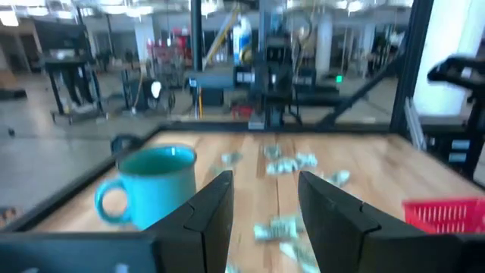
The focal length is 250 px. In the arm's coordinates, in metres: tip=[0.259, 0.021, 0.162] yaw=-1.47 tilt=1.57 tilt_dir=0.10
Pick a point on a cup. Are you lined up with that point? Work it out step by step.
Cup: pixel (155, 179)
Where the gripper would land if lowered vertically: below the image
Error right in the image ≈ -0.124 m
Error up in the image ≈ 0.175 m
Image right, in the arm's axes = (cos(yaw), sin(yaw)) = (cos(-1.47), sin(-1.47)) = (0.101, -0.995)
Image up, in the arm's axes = (-sin(yaw), cos(yaw)) = (0.995, 0.101)
Move = error right × image right + error up × image up = -0.124 × (0.101, -0.995) + 0.175 × (0.995, 0.101) = (0.162, 0.141) m
Target = tip + move = (0.259, 0.021) + (0.162, 0.141) = (0.421, 0.162) m
Length of the move = √(0.162² + 0.141²) = 0.215 m
Lined up (within 0.02 m)? 0.215 ≥ 0.02, so no
